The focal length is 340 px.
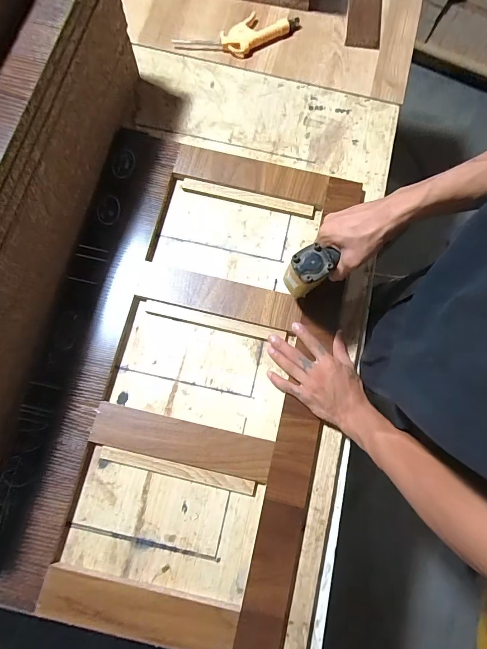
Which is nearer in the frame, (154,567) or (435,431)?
(435,431)

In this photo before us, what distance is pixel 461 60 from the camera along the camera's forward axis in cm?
169.2

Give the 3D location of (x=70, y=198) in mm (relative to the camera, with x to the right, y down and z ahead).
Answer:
(-273, -196, 545)

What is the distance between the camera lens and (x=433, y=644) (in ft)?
4.233

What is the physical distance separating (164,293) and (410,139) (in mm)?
1713

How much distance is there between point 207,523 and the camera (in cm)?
47.7

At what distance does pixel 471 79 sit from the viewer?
1749 millimetres

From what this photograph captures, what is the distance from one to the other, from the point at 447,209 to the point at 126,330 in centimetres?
47.2

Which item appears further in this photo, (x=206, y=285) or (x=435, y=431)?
(x=206, y=285)

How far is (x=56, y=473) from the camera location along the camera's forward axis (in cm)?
47.8

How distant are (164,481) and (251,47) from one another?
0.801m

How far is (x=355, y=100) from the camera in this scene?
678 mm

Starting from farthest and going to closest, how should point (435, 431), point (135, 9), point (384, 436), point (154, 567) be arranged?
1. point (135, 9)
2. point (154, 567)
3. point (384, 436)
4. point (435, 431)

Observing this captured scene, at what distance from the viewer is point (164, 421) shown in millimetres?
499

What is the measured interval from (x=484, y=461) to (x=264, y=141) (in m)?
0.616

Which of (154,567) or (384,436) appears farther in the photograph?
(154,567)

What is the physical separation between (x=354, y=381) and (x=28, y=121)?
537mm

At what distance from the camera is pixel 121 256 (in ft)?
1.867

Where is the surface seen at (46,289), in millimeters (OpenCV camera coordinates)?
(-306, -52, 529)

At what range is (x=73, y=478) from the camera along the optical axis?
47.6cm

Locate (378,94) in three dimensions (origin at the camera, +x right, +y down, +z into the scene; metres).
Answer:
(0.259, -0.440, 0.681)

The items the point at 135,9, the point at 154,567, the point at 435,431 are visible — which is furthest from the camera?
the point at 135,9

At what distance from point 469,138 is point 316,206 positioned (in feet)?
5.523
